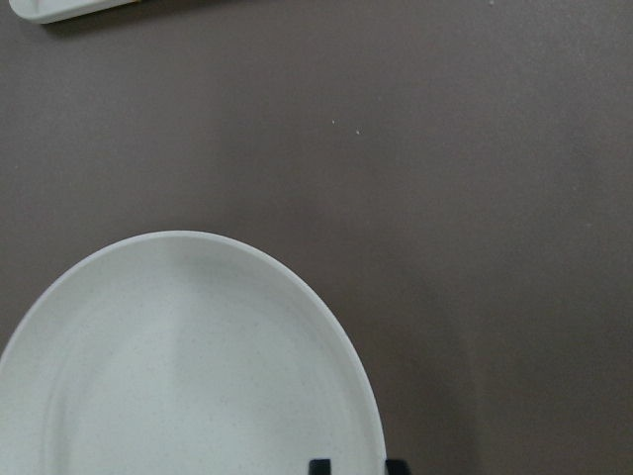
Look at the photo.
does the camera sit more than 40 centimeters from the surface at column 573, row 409 No
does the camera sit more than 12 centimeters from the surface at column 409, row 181 Yes
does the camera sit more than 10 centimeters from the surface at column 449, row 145 Yes
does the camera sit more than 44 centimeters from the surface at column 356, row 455 No
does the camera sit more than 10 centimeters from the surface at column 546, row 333 Yes
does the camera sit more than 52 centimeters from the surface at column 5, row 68 No
